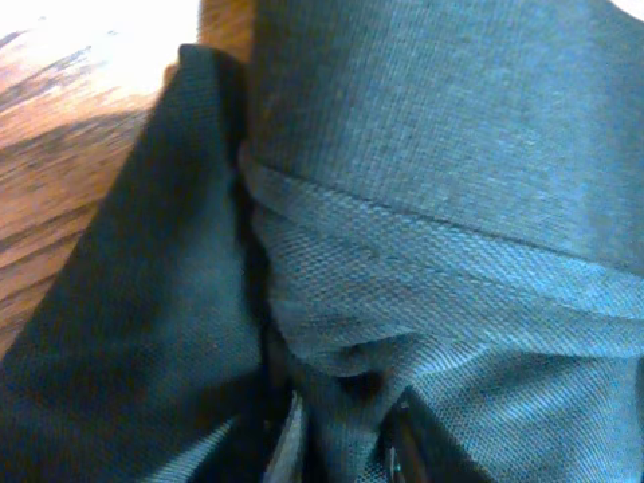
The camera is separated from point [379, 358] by 0.08 m.
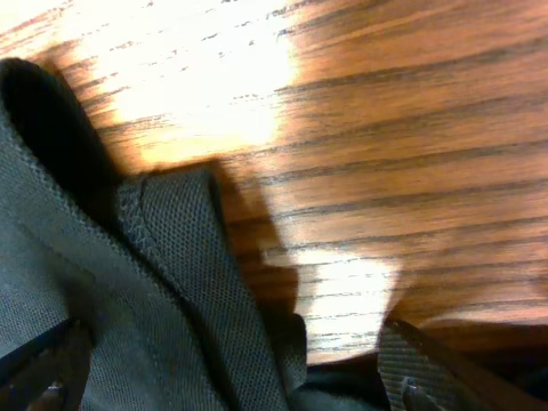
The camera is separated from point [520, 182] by 0.08 m.
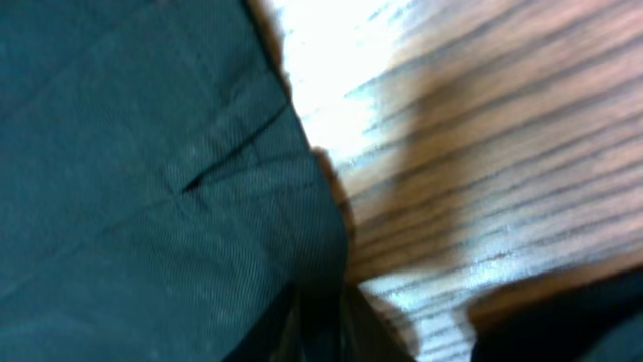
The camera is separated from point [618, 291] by 0.09 m.
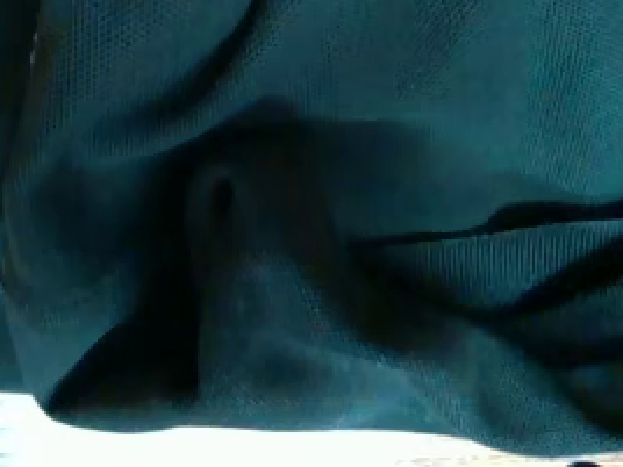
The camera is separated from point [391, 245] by 0.18 m.
